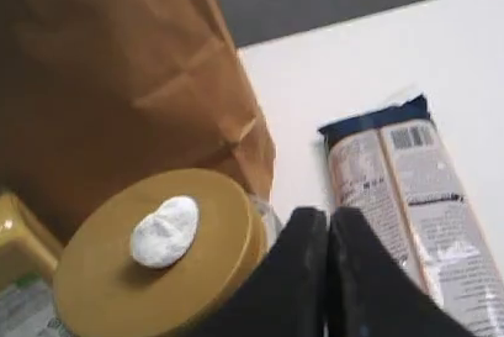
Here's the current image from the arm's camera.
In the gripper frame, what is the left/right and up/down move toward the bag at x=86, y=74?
left 14.4 cm, down 3.8 cm
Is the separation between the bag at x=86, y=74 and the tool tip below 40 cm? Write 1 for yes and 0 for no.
1
